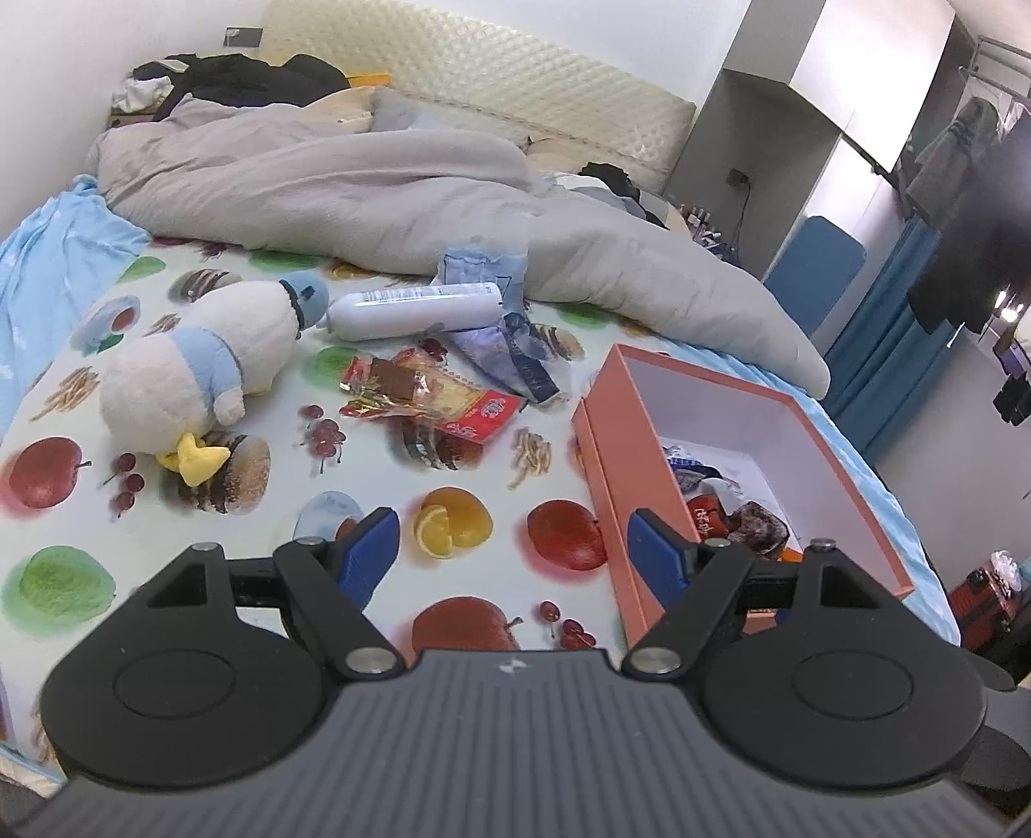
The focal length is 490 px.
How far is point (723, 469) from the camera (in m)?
0.625
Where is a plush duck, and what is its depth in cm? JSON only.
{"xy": [180, 382], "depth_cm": 30.4}
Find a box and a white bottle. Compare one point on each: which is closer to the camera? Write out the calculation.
Box: pixel (764, 423), depth ≈ 63.6 cm
White bottle: pixel (392, 312), depth ≈ 55.3 cm
Depths: 55.3 < 63.6
Answer: white bottle
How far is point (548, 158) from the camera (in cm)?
162.4
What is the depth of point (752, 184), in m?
1.914
